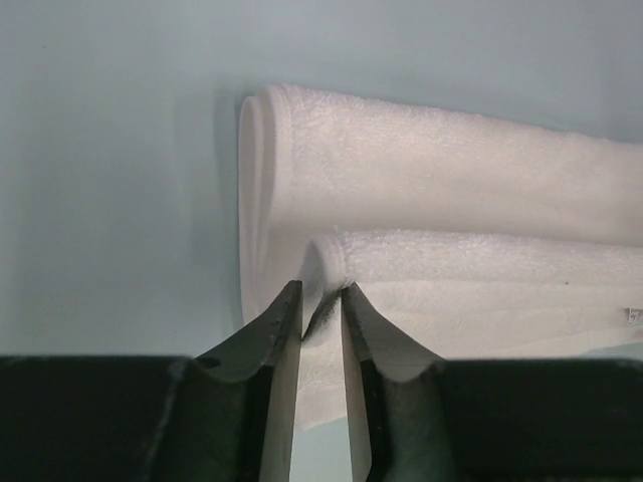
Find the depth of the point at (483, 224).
24.8 cm

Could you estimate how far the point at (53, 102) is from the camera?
15.6 cm

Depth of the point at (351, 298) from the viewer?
12.2 cm

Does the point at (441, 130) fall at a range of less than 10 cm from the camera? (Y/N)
N

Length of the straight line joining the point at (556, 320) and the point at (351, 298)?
20.4 cm

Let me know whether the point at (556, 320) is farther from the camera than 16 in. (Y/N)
N

